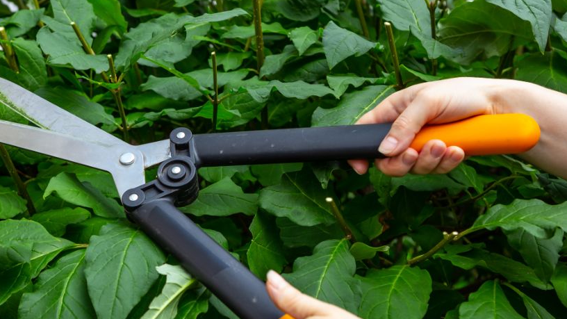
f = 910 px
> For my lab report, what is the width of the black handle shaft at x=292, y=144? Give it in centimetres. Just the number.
3.0
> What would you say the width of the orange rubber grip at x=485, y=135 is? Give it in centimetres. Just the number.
3.5
